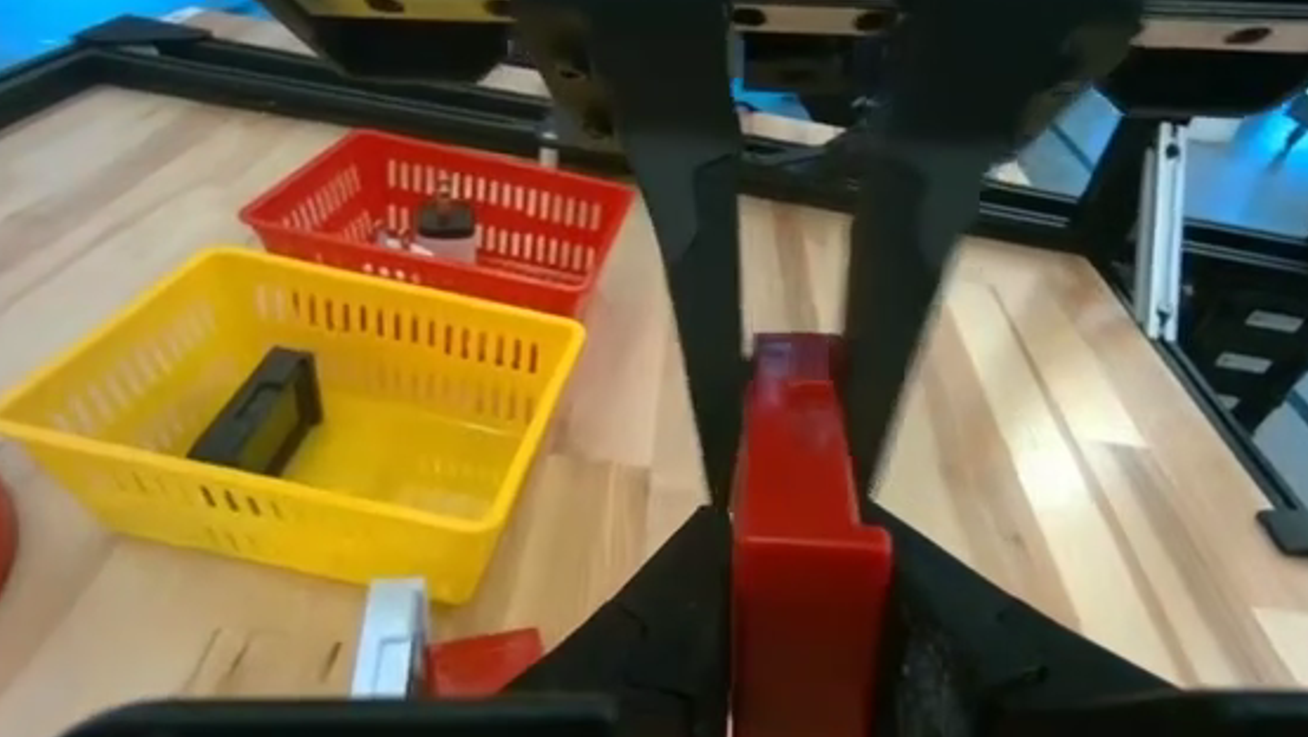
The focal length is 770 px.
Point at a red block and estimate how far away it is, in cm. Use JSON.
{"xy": [813, 563], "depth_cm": 7.8}
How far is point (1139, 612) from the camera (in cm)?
31.6
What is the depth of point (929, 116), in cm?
10.7
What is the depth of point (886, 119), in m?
0.11
